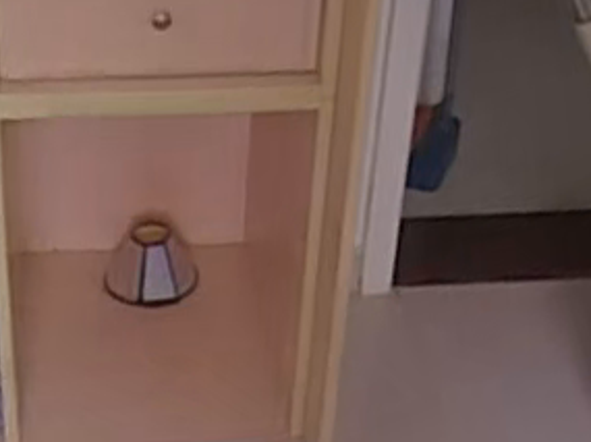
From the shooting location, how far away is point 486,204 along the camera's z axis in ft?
8.28

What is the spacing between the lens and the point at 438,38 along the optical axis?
2.22 meters

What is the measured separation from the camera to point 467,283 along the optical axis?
2.20 metres

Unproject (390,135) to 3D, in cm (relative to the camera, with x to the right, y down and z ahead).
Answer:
(15.7, -14.1, 204.2)

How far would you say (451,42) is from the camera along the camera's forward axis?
230.7cm

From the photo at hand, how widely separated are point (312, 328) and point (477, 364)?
0.41 metres

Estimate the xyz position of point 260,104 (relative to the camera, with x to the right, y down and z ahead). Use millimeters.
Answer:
(-42, -139, 1466)

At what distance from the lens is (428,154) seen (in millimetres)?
2353

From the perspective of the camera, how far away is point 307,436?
5.769 feet

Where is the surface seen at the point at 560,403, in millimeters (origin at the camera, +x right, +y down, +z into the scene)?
(412, 283, 1956)

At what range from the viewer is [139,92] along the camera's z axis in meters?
1.39

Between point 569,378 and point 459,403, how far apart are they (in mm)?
212

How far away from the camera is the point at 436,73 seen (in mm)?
2314

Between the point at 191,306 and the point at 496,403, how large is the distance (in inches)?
22.39

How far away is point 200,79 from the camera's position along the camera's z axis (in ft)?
4.67

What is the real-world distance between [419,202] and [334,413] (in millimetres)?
702
